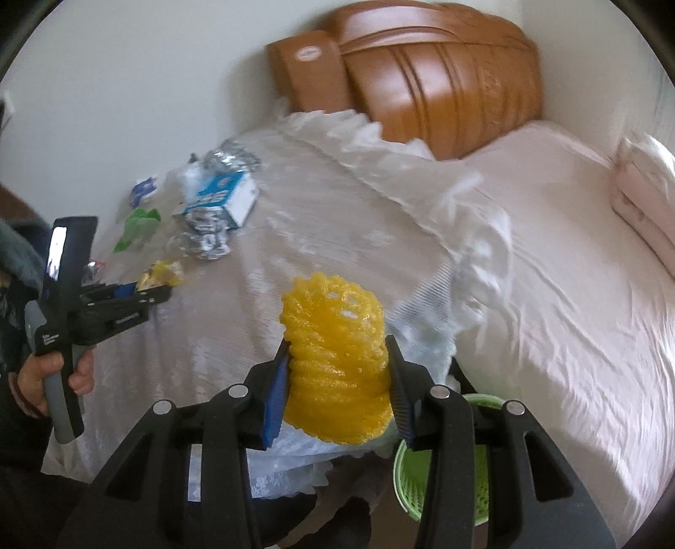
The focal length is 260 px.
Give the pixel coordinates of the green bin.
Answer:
(481,465)

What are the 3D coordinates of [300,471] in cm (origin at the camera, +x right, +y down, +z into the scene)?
(-8.4, 45.6, 48.9)

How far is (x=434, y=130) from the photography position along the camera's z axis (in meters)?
0.629

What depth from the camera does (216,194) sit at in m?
0.274

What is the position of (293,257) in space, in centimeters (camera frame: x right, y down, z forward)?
(-4.1, -2.1, 24.6)

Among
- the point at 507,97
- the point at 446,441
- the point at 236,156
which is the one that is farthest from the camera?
the point at 507,97

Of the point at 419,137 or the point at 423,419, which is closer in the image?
the point at 423,419

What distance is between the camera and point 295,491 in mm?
455

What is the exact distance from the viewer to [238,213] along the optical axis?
0.282 meters

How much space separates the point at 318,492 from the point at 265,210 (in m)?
0.957

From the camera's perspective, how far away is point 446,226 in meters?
0.221

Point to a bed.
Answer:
(570, 262)

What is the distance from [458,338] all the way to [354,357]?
0.497 metres

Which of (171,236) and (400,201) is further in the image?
(171,236)

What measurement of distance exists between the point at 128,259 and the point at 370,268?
39.5cm

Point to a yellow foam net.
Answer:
(333, 363)

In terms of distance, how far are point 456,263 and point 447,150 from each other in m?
0.693

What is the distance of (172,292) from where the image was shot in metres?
0.263

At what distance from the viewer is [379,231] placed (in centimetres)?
24.0

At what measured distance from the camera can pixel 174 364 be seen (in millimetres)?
209
